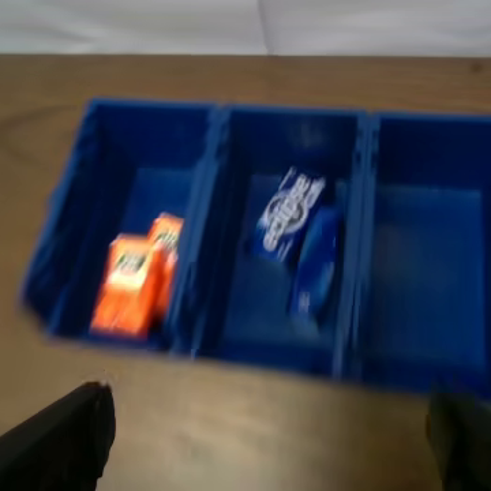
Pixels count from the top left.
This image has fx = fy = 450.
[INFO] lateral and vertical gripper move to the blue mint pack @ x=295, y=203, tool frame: 0.9cm to the right; 5.1cm down.
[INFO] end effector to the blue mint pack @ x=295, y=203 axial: 23.0cm.
